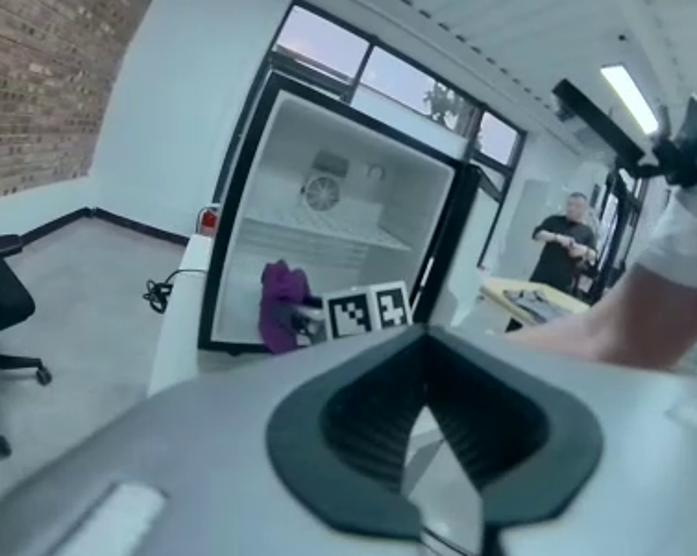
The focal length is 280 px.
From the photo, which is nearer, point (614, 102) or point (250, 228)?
point (250, 228)

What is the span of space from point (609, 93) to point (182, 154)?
3.96m

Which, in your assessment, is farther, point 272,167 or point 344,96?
point 344,96

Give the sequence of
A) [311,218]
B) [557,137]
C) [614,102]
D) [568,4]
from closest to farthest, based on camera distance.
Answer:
1. [311,218]
2. [568,4]
3. [614,102]
4. [557,137]

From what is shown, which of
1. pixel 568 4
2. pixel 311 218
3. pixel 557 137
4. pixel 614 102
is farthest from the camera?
pixel 557 137

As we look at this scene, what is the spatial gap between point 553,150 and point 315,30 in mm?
3279

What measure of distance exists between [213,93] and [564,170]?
14.018ft

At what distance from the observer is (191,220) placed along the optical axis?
235.7cm

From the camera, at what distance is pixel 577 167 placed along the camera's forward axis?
2.97 meters

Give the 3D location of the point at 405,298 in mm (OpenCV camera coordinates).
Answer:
(69, 26, 346)

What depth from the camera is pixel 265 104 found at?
324 mm

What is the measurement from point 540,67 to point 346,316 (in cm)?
299.3

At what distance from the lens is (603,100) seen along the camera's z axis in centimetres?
165.0

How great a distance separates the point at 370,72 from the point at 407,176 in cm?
237.9

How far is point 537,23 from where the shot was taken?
118.7 cm

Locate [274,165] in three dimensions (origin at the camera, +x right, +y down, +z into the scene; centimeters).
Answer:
(-15.5, -21.6, 53.3)

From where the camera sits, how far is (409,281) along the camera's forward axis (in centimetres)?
56.2

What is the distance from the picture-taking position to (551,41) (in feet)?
4.25

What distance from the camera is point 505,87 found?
2214 mm

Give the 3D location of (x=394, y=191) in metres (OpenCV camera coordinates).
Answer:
(0.103, -0.199, 0.620)

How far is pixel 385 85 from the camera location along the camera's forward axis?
2.31m

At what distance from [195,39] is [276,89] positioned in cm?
237.9

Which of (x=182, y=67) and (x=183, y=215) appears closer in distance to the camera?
(x=182, y=67)
